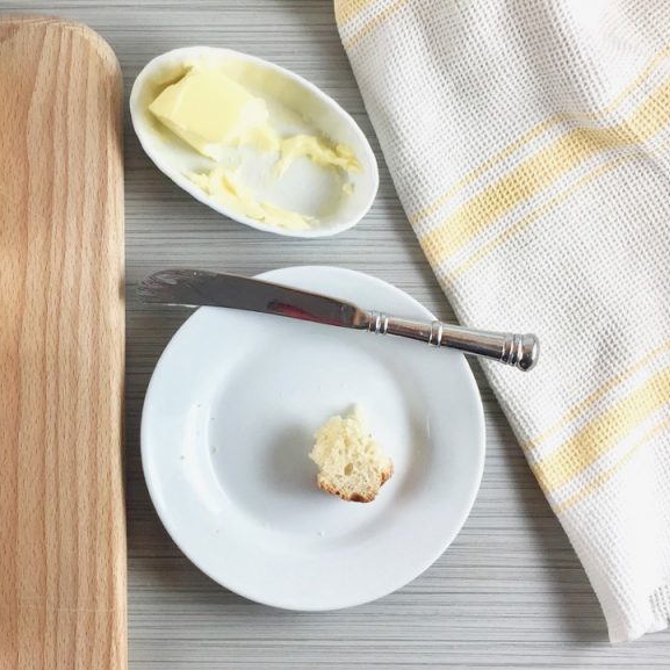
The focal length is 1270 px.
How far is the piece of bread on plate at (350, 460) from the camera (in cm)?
61.2
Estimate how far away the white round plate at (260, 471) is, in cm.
62.9
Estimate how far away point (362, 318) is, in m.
0.621
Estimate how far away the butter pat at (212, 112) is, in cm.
62.4
